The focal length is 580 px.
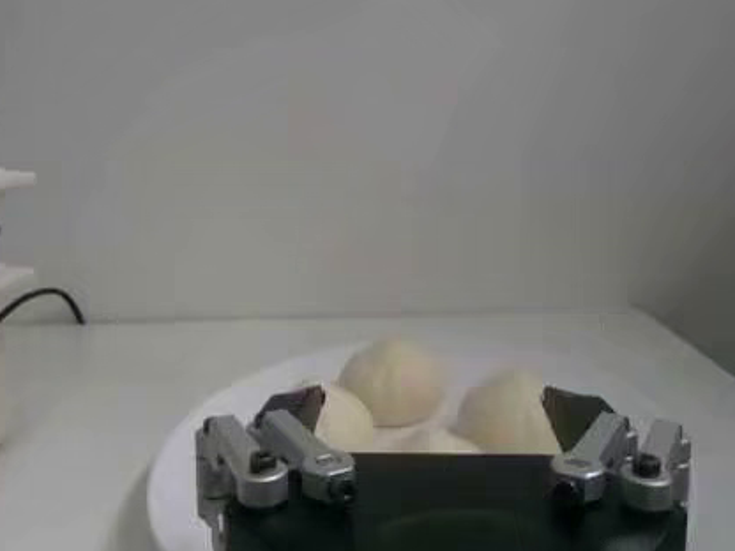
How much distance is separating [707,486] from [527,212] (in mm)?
356

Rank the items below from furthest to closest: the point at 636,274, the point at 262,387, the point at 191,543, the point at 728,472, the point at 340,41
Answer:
the point at 636,274 > the point at 340,41 > the point at 262,387 > the point at 728,472 > the point at 191,543

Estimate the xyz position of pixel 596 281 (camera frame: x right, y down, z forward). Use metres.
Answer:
(0.270, 0.007, 0.664)

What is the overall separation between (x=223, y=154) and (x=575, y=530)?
57.7 centimetres

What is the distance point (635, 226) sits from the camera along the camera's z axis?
0.645m

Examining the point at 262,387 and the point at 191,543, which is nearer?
the point at 191,543

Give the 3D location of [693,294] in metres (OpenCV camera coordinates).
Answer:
(0.391, 0.022, 0.666)

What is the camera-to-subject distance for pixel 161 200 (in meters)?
0.653

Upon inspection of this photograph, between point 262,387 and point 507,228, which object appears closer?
point 262,387

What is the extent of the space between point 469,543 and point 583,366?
44.7cm

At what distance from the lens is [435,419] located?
1.423ft

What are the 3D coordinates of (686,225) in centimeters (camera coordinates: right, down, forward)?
(37.0, -5.8, 64.4)

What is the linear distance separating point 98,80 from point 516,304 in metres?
0.522

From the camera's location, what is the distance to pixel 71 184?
2.145 feet

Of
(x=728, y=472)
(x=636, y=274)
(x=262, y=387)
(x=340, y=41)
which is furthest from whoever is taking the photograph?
(x=636, y=274)

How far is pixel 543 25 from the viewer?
589 mm

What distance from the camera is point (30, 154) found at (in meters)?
0.649

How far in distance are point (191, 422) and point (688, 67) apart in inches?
23.62

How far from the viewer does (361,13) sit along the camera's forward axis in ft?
1.941

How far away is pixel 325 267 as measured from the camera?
66.5 cm

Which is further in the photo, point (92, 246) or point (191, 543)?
point (92, 246)

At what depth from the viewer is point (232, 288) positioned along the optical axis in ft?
2.215

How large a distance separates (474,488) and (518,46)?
553 mm
